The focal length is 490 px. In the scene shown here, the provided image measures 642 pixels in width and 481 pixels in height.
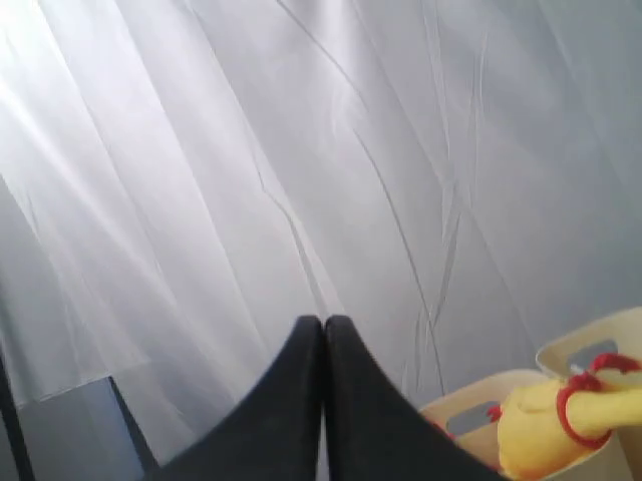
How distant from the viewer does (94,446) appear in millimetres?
961

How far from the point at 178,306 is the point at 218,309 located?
0.07m

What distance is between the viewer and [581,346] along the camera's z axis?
689mm

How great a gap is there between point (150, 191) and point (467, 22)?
603 mm

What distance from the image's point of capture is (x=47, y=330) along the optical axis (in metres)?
0.88

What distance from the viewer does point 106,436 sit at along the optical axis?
95.7cm

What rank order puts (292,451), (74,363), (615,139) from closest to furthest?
(292,451), (615,139), (74,363)

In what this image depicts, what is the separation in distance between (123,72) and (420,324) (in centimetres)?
65.7

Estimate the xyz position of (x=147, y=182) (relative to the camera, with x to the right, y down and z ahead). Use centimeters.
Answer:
(-29.2, -6.0, 84.3)

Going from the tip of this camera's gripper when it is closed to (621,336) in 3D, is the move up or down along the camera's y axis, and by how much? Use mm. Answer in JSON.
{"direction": "down", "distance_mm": 130}

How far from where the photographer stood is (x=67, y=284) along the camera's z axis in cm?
87.1

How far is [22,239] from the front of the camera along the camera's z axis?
0.87 meters

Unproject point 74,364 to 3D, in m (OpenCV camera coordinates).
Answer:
(-0.434, 0.259, 0.884)

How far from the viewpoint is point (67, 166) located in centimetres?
85.1

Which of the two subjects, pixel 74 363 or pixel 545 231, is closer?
pixel 545 231

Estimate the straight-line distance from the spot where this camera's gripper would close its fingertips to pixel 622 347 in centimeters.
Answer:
71.2

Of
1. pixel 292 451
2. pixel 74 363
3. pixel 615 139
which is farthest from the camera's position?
pixel 74 363

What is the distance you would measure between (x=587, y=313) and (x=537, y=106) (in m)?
0.35

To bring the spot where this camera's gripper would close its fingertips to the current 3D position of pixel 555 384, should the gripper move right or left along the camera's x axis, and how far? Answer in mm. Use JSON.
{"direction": "right", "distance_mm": 224}

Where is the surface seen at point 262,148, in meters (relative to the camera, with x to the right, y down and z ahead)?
(-0.097, -0.117, 0.836)

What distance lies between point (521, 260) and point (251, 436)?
83.4cm

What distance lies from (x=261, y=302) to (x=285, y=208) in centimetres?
16.4

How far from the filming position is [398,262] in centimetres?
83.0

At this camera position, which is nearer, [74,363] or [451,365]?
[451,365]

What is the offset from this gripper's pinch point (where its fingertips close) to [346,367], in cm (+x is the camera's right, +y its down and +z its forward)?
(0.3, -0.5, -2.9)

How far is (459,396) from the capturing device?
65.2 centimetres
